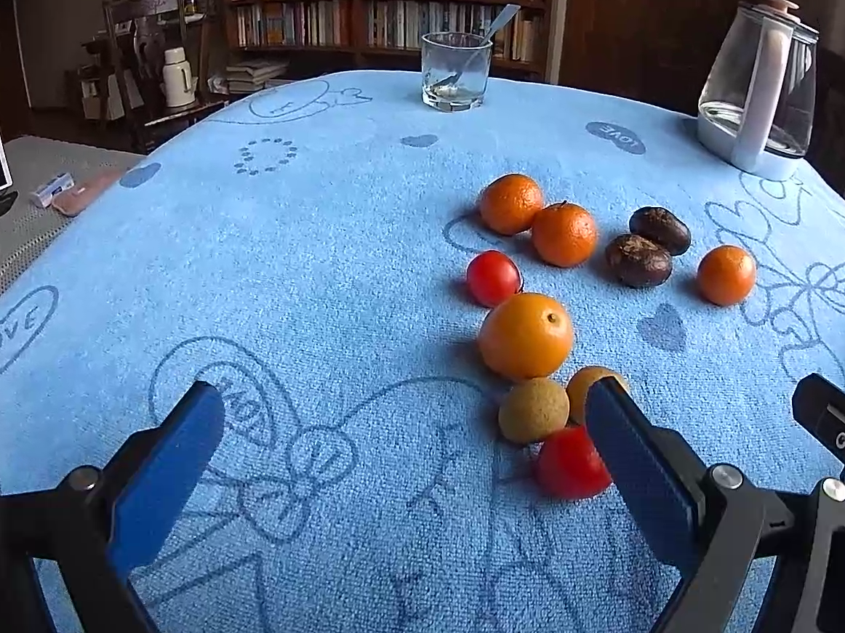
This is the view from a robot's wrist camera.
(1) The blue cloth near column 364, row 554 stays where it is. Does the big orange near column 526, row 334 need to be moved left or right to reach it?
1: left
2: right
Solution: 1
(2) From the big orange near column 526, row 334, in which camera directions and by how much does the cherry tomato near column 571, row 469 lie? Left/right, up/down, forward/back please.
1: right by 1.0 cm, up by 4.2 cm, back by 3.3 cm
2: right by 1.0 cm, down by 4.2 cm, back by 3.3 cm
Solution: 2
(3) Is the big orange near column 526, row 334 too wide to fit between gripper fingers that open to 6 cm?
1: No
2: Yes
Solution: 1
